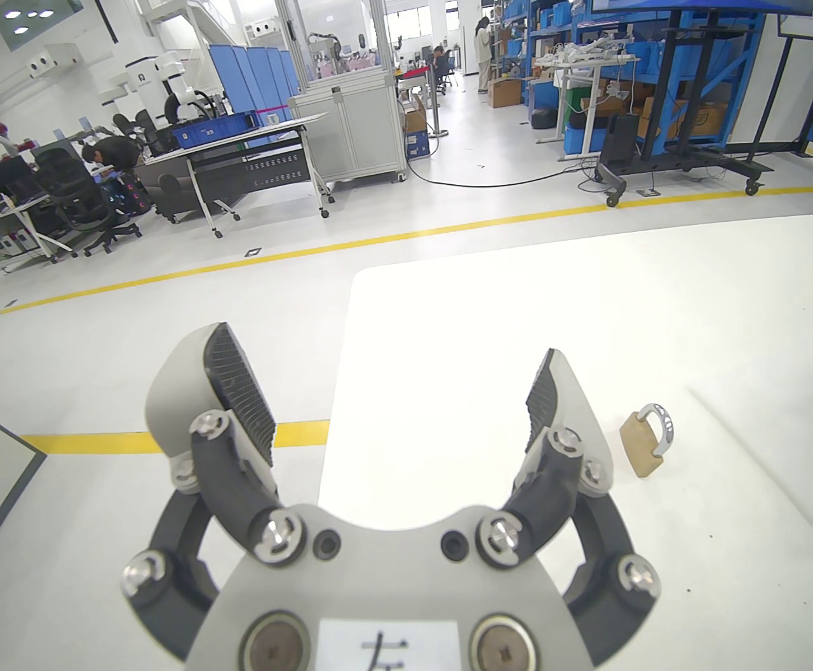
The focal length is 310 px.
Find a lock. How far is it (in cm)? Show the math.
Position in the image: (645, 445)
Edge pixels: (634, 412), (662, 462)
Size in pixels = sqrt((662 - 634)**2 + (462 - 412)**2) = 57 px
Actual size ~ 4.1 cm
Distance = focal length * actual size / size in pixels = 310 * 4.1 / 57 = 22.3 cm
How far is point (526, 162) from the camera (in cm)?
280.5
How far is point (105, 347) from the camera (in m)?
1.817
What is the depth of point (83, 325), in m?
2.076
